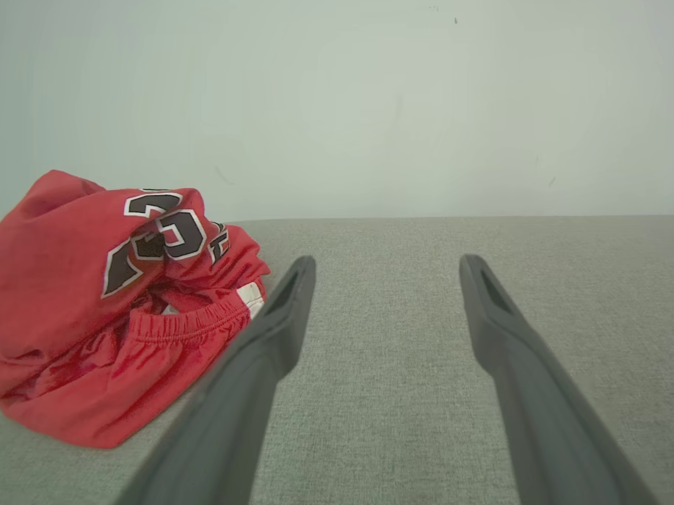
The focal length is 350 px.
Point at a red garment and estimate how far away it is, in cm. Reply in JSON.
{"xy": [77, 276], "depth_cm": 21.3}
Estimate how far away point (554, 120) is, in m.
0.569
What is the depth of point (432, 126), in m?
0.579
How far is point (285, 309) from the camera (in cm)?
8.4
